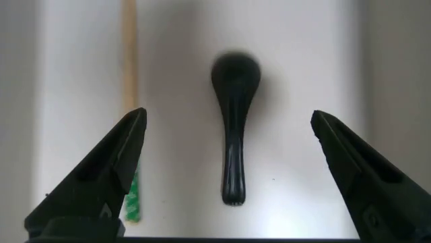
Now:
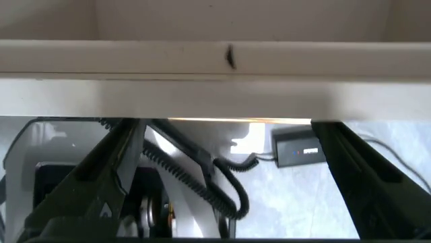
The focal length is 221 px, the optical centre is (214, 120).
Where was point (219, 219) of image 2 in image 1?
out of view
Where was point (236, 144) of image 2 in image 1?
out of view
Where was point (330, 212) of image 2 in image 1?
out of view
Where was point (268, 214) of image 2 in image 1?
out of view
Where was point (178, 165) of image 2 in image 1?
out of view
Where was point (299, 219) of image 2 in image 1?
out of view
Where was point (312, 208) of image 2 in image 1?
out of view
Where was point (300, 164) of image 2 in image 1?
out of view
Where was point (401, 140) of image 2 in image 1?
out of view
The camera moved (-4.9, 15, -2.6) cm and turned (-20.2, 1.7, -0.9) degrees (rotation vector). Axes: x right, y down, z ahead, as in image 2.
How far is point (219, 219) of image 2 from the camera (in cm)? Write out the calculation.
Match in image 1: out of view, so can't triangulate
Depth by eye ≈ 48.5 cm
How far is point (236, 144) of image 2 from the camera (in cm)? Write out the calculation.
Match in image 1: out of view, so can't triangulate
Depth by eye ≈ 69.4 cm
